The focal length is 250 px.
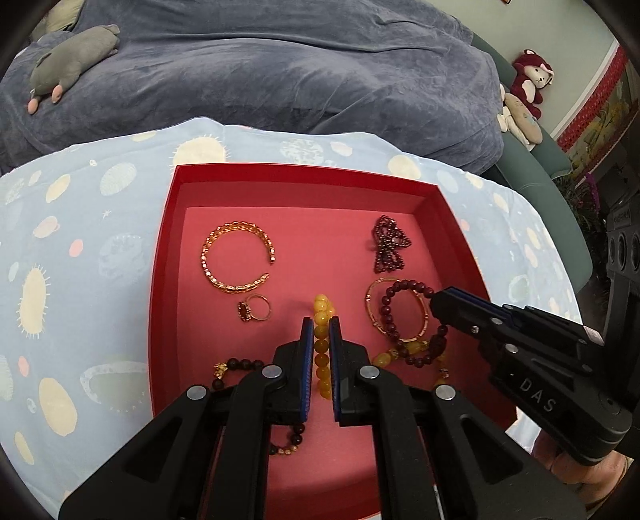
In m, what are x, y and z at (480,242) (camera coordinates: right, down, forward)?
(0.222, -0.024, 0.289)

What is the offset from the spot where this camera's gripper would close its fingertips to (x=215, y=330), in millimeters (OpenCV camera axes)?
(-71, 13, 21)

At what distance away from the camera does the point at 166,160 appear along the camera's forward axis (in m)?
0.209

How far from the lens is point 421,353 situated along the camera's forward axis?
18.2 centimetres

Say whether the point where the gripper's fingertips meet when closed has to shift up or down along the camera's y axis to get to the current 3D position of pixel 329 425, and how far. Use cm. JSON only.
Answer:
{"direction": "down", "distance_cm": 7.8}

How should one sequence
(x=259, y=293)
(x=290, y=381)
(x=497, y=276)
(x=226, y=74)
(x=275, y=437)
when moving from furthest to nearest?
(x=226, y=74), (x=497, y=276), (x=259, y=293), (x=275, y=437), (x=290, y=381)

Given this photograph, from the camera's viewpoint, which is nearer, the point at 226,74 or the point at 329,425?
the point at 329,425

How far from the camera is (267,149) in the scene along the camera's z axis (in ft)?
0.830

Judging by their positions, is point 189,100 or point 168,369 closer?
point 168,369

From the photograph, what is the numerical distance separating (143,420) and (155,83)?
728 mm

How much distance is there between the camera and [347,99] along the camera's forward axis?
60.8 centimetres

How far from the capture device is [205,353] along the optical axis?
0.141 metres

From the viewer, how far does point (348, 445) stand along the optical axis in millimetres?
135

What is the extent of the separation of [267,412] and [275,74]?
721 millimetres

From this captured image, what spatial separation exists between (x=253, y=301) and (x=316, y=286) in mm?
49

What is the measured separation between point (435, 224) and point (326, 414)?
0.202 m

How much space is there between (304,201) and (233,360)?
14.4cm

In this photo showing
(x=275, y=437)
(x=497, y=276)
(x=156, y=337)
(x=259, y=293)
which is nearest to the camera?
(x=156, y=337)

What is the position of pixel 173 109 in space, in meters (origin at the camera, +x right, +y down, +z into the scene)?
(-0.394, -0.404, 0.479)

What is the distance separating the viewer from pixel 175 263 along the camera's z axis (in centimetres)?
15.3

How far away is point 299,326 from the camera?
0.559ft

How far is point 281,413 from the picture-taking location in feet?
0.217

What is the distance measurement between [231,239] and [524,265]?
16.64 inches

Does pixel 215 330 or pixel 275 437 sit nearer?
pixel 275 437

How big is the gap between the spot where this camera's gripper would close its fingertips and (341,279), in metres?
0.073

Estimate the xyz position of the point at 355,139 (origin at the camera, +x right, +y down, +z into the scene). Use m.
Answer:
(0.048, -0.167, 0.311)

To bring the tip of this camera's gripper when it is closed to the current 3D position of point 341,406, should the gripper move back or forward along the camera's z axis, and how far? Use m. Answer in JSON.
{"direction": "back", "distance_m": 0.063}
